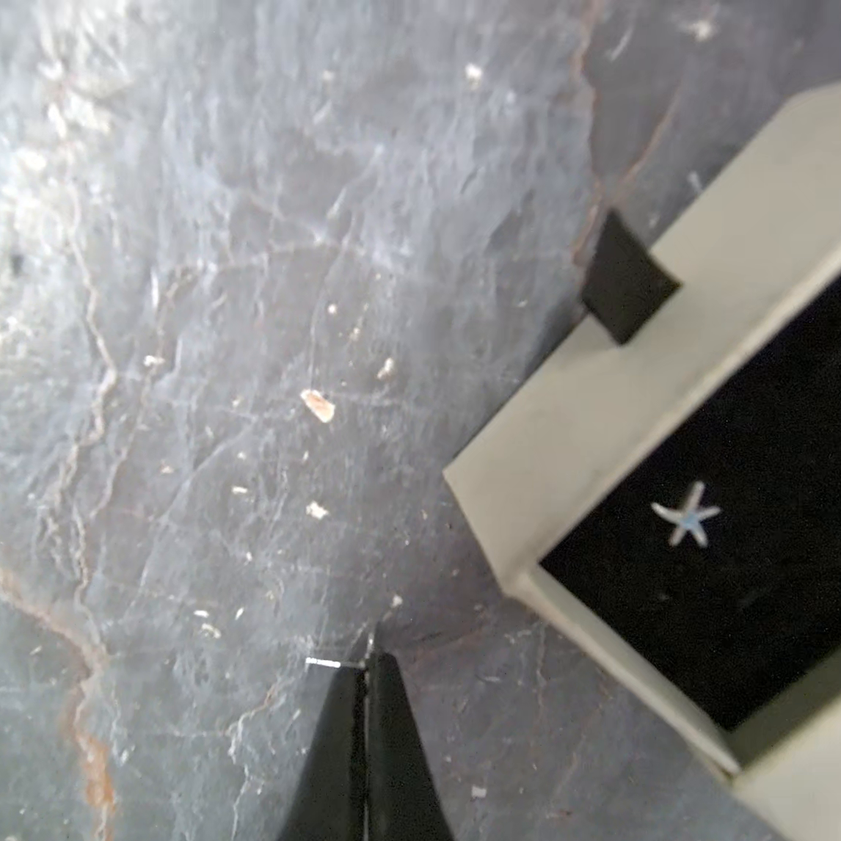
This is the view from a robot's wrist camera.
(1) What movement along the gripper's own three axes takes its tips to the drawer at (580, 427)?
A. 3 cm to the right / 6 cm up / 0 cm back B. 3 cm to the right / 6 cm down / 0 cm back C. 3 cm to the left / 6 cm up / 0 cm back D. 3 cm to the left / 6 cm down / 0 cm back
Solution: A.
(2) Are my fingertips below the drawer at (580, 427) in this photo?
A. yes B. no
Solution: A.
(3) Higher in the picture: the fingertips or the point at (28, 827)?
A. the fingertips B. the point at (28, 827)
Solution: A.
